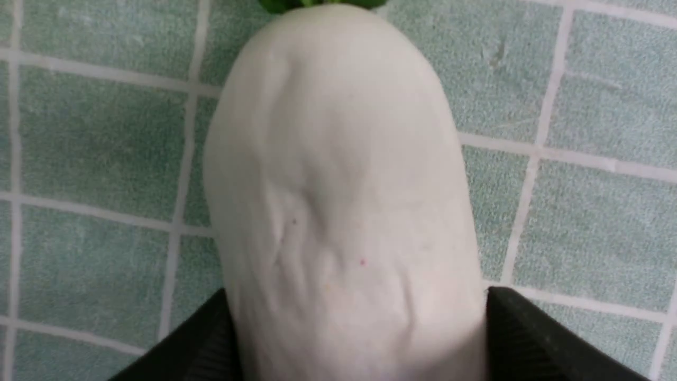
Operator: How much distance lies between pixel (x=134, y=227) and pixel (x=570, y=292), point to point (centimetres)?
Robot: 12.7
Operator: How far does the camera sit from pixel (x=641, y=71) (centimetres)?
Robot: 12.9
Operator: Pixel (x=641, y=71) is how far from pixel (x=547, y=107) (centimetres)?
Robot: 2.6
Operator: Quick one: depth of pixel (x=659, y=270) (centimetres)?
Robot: 13.6
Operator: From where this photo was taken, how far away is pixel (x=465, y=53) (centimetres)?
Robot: 13.0
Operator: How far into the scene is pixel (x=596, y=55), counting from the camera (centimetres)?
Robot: 12.9
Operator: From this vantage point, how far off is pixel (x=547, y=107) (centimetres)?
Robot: 13.1
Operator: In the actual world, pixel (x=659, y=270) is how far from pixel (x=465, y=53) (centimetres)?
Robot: 8.2
